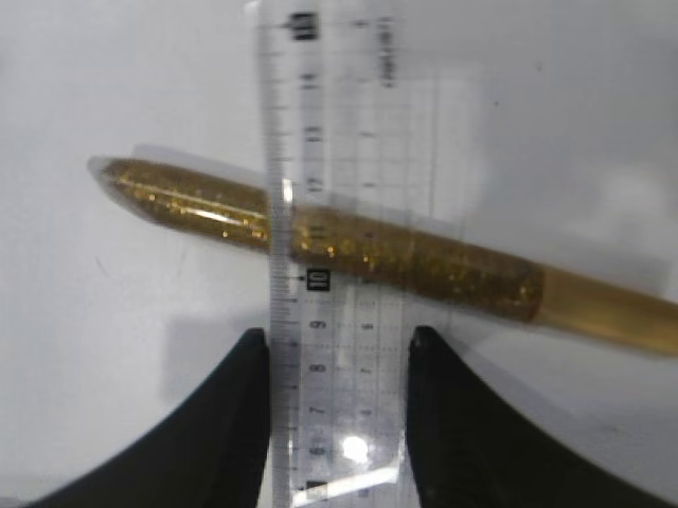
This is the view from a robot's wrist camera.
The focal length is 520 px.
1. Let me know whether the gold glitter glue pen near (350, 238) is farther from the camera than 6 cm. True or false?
True
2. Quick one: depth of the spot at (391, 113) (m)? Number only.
0.115
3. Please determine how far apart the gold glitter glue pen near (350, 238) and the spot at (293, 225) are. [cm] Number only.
1.2
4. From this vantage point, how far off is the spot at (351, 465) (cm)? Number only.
11.7
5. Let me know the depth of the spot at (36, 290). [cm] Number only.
12.3
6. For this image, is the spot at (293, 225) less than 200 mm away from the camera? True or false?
True
